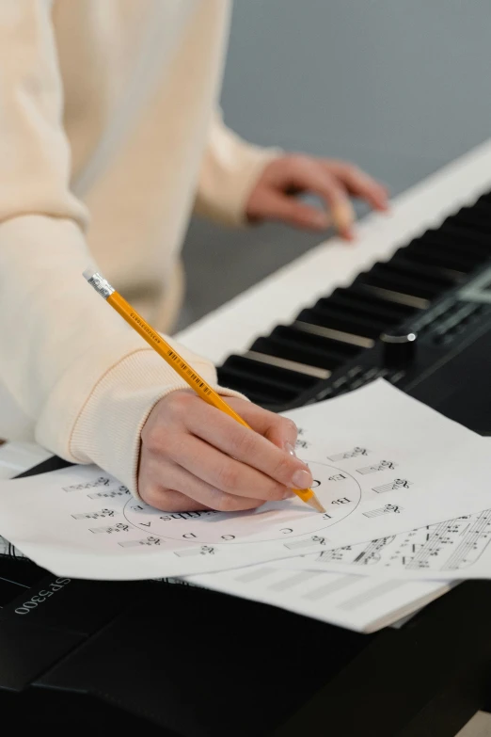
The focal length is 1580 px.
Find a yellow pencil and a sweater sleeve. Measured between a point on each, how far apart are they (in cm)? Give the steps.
Yellow pencil: at (176, 361), depth ≈ 84.7 cm
Sweater sleeve: at (229, 174), depth ≈ 157.0 cm
Difference across the image ≈ 19.0 cm
Depth difference = 157.0 − 84.7 = 72.3 cm
Distance = √(difference across the image² + depth difference²) = √(19.0² + 72.3²) = 74.8 cm
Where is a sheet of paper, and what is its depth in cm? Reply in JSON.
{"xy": [326, 595], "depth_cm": 74.4}
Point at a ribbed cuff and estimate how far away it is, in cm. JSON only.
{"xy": [128, 410], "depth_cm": 87.3}
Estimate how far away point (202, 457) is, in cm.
83.0
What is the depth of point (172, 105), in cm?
136.7
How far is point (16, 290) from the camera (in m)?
0.945
